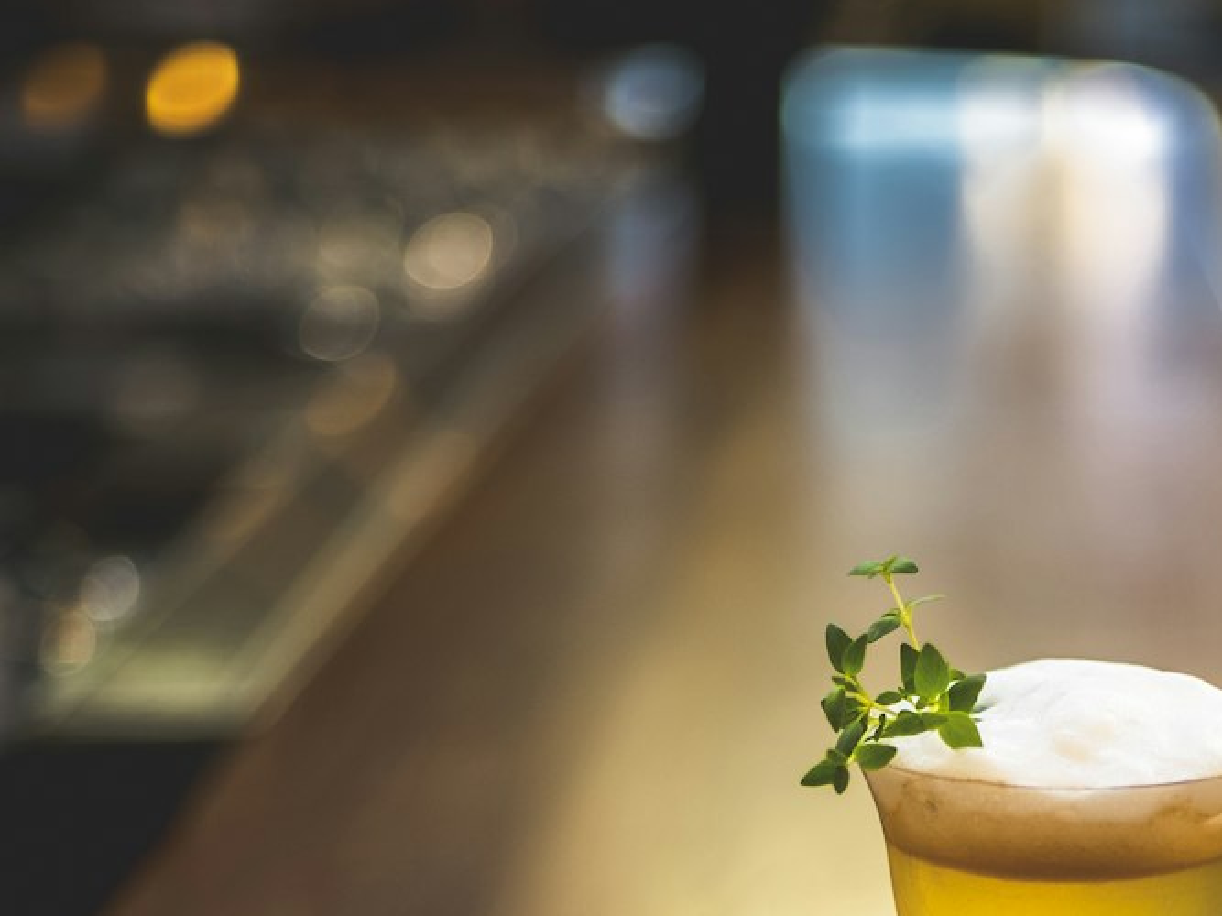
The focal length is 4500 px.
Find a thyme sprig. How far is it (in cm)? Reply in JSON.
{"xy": [900, 704], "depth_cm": 98.2}
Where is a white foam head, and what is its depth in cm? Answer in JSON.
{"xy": [1091, 774], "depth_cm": 96.1}
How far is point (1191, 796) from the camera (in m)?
0.969
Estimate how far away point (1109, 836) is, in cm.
96.5
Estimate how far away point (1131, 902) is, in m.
0.979
